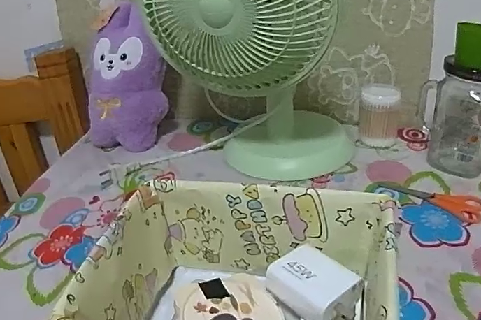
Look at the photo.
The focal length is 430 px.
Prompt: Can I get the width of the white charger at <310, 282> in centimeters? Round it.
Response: 5

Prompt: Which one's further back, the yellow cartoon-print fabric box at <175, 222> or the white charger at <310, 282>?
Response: yellow cartoon-print fabric box

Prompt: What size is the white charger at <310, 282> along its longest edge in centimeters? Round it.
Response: 7

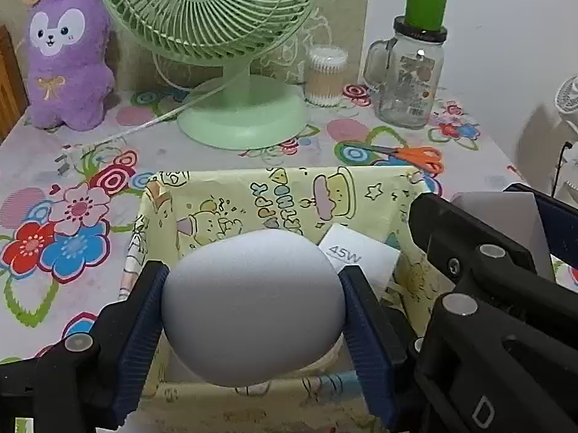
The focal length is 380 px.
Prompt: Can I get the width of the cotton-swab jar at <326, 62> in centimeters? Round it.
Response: 6

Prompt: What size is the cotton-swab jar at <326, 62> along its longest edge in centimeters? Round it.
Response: 9

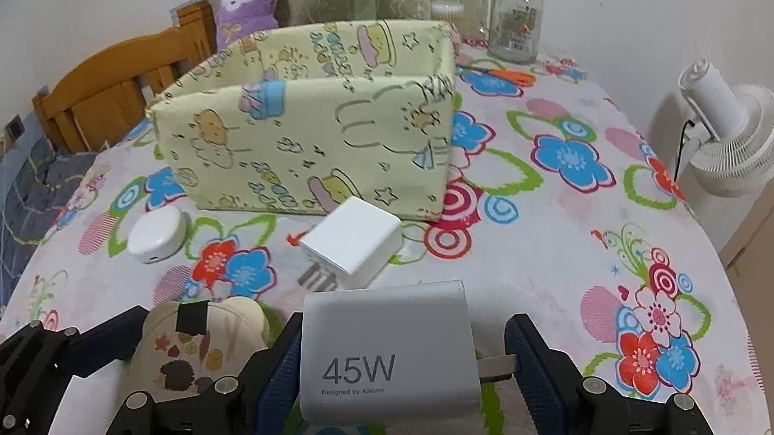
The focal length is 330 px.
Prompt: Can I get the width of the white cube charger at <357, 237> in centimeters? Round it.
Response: 5

